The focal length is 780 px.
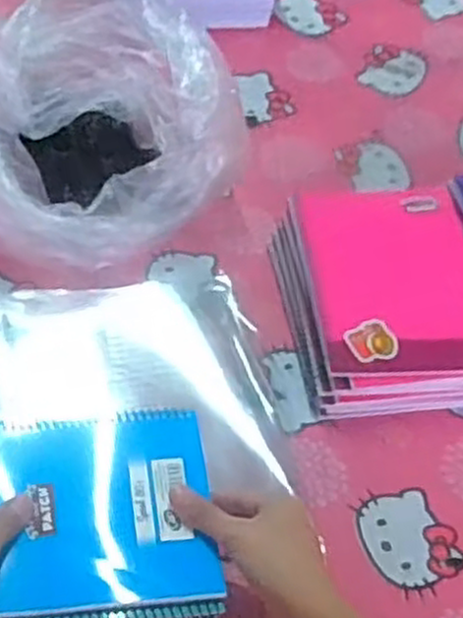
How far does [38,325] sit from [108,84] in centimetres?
26.3

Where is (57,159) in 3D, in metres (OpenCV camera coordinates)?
(-0.171, -0.143, 0.769)

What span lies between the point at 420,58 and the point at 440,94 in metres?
0.058

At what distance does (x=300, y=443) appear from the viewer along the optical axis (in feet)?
2.181

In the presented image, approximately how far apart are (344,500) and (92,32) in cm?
50.8

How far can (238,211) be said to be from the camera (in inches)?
32.21

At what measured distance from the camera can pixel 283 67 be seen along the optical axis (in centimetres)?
96.5

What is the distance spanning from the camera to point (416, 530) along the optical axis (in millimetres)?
637

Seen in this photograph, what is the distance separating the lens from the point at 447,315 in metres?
0.727

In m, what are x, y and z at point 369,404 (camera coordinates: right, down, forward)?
(0.116, 0.084, 0.682)

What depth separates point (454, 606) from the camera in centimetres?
60.2

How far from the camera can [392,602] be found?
0.598 meters

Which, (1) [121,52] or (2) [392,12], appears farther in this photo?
(2) [392,12]

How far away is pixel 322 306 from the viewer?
2.237 ft

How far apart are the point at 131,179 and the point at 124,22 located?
197mm

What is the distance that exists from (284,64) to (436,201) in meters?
0.284

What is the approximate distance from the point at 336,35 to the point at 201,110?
37.4cm

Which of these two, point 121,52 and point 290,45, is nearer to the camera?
point 121,52

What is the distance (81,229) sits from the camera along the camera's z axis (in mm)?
686

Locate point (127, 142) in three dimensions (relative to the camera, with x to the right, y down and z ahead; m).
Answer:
(-0.108, -0.165, 0.813)
